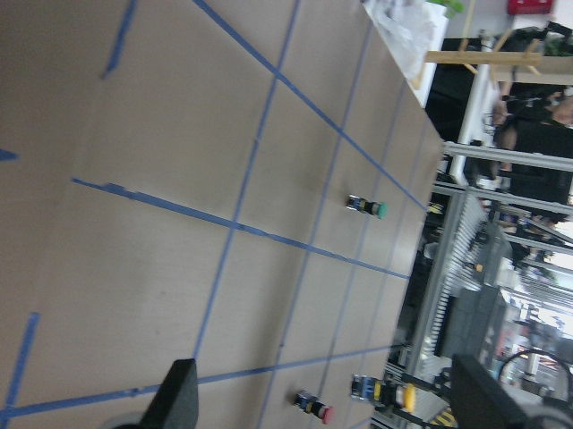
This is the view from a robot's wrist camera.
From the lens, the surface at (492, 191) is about 1898 millimeters away.
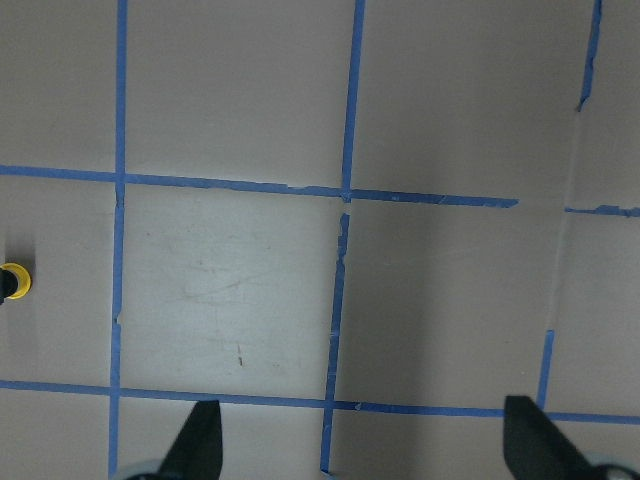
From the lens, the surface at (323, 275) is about 507 millimeters away.
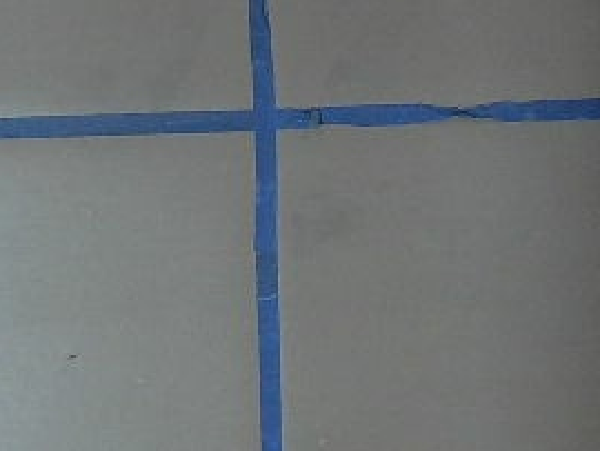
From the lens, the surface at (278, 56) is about 479 millimeters away.
